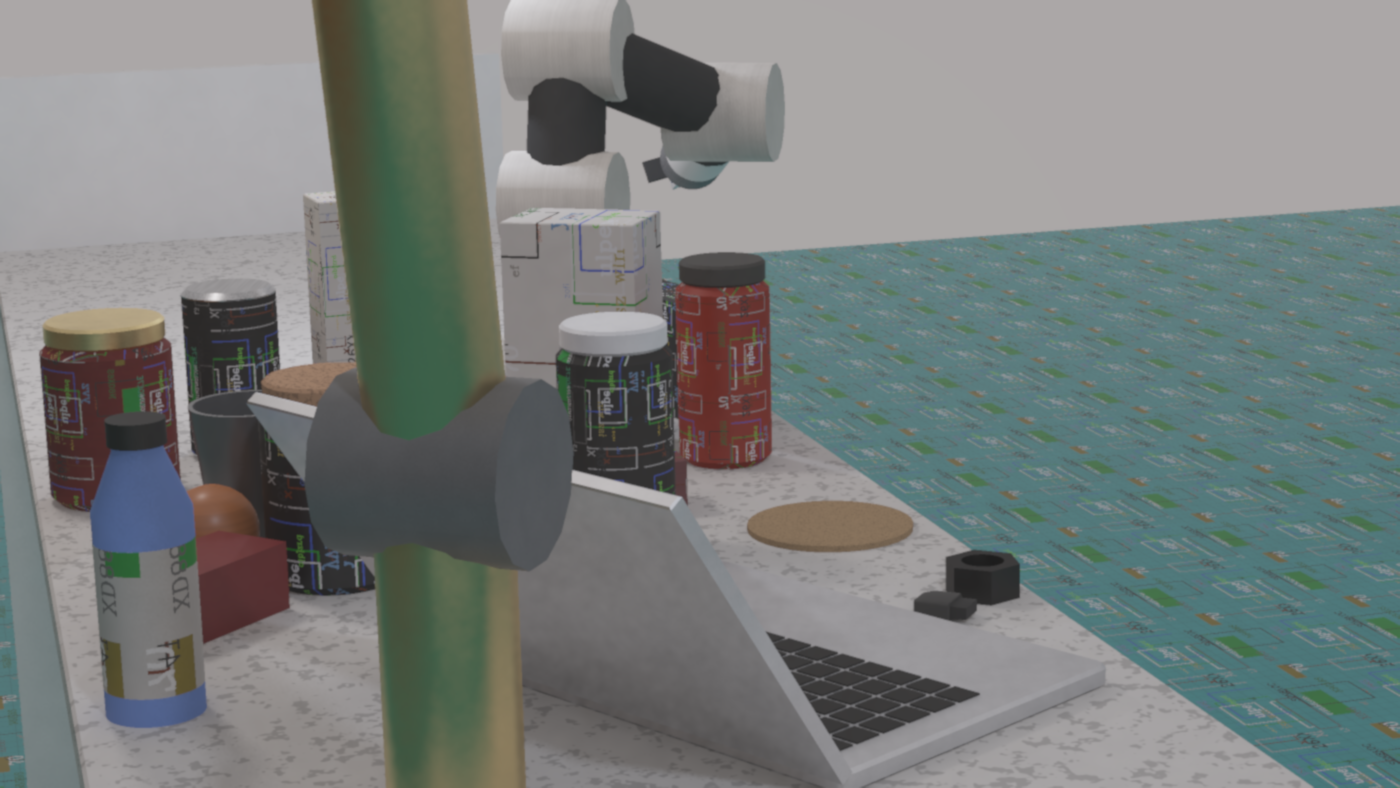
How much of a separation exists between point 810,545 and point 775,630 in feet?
0.62

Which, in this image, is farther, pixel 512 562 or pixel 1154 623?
pixel 1154 623

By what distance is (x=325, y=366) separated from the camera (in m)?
1.53

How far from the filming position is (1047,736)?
1253 millimetres

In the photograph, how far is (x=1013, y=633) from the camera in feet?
4.62

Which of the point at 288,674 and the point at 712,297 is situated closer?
the point at 288,674

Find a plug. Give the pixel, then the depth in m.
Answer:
(945, 605), 1.425 m

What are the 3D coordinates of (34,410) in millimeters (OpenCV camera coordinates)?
(-514, 13, 1983)

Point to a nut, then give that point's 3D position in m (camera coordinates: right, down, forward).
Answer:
(984,576), at (0.161, 0.103, 1.453)

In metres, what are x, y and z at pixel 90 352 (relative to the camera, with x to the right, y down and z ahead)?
(-0.395, -0.027, 1.665)

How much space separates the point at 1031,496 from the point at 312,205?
2.50 m

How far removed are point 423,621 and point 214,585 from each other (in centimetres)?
44.2

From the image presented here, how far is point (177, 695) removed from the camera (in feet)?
4.24

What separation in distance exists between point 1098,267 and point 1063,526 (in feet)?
7.30

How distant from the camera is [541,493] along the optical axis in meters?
1.02

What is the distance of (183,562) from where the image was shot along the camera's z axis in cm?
128.5

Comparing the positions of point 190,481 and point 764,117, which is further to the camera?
point 764,117

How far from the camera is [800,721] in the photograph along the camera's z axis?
1.16 metres

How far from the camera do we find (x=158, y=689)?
4.226 ft
